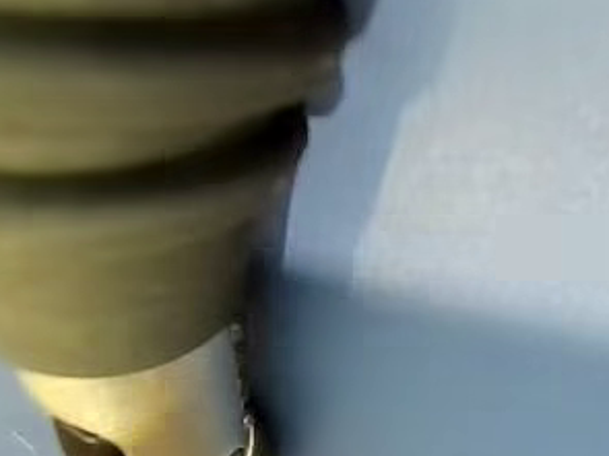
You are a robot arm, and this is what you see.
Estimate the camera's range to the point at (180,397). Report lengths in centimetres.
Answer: 9.1 cm.
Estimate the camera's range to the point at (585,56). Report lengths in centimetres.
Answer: 6.0 cm.
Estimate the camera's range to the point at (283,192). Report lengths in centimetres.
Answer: 8.3 cm.
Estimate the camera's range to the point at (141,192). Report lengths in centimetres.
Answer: 6.7 cm.
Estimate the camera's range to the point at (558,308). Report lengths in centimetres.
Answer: 6.9 cm.
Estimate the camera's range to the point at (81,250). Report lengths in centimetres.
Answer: 7.1 cm.
